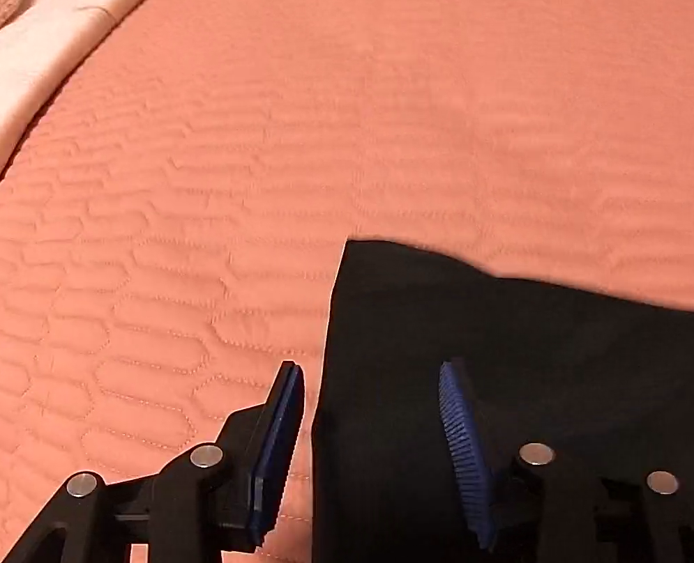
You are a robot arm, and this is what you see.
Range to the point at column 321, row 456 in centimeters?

14

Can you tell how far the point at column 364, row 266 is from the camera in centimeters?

18

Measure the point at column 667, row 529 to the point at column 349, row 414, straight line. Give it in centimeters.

11

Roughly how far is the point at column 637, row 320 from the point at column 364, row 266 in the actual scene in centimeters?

12

